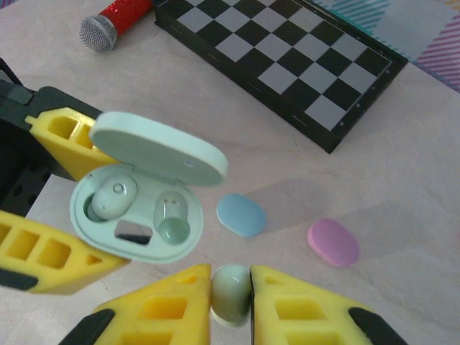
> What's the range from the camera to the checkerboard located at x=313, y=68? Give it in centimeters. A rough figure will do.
39 cm
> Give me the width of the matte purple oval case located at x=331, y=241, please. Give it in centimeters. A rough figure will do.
6 cm
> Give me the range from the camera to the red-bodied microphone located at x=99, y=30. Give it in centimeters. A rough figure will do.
40 cm
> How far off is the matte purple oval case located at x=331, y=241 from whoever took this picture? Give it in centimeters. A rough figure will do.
32 cm
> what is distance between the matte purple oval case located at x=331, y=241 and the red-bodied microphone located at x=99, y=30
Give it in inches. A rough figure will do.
17 in
